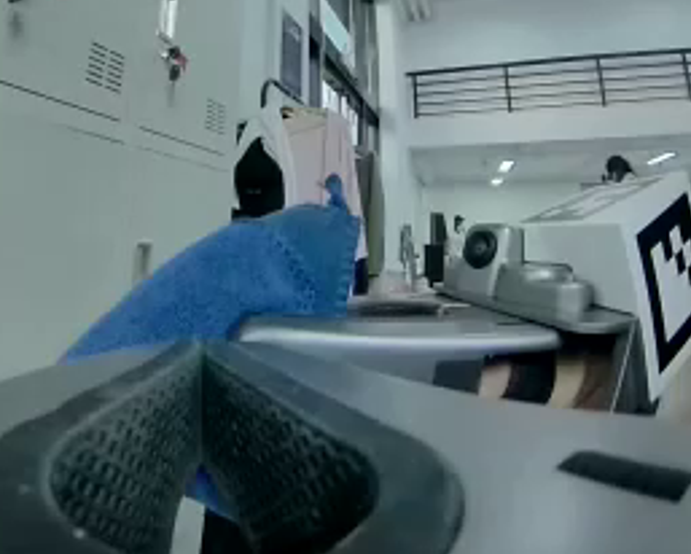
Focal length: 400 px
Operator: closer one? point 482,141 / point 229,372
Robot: Pretty sure it's point 229,372.
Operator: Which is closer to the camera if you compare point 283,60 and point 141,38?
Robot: Point 141,38 is nearer the lens.
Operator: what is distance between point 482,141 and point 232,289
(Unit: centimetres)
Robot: Around 644.9 cm, point to point.
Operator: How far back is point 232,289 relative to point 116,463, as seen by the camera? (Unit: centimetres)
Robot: I'd say 5.3 cm.
